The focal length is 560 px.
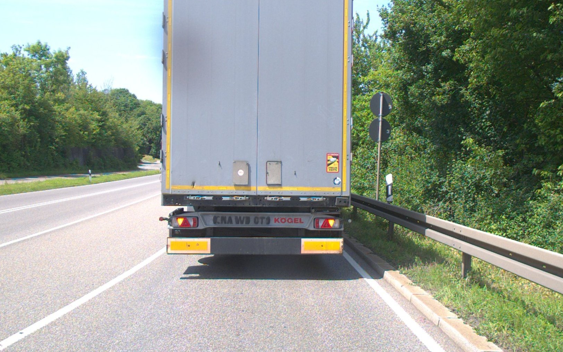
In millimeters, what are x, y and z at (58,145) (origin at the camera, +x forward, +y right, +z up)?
(61974, -24592, 3252)

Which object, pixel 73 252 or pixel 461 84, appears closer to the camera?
pixel 73 252

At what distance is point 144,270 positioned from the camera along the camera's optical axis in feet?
26.8

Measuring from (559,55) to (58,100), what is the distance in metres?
64.6

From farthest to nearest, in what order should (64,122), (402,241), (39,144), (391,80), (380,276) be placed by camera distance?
1. (64,122)
2. (39,144)
3. (391,80)
4. (402,241)
5. (380,276)

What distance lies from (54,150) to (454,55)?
5584cm

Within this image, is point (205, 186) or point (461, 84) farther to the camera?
point (461, 84)

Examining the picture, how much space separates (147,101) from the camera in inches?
286

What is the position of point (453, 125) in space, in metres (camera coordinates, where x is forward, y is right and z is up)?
(14.99, 4.60, 1.30)

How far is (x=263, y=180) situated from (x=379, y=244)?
3.31 meters

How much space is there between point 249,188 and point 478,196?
786cm

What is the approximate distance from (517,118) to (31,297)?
10.7m

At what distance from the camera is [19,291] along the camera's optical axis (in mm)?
6755

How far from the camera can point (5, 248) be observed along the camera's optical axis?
32.8 feet

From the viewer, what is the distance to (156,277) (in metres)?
7.62

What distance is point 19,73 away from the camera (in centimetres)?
5225

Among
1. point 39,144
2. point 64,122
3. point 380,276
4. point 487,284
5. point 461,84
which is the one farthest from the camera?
point 64,122

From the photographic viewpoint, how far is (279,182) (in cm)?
775

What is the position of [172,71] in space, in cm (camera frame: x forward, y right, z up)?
(737, -144, 132)

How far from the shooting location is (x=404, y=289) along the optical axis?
6.84 metres

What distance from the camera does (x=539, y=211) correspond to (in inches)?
387

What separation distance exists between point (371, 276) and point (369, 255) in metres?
1.38
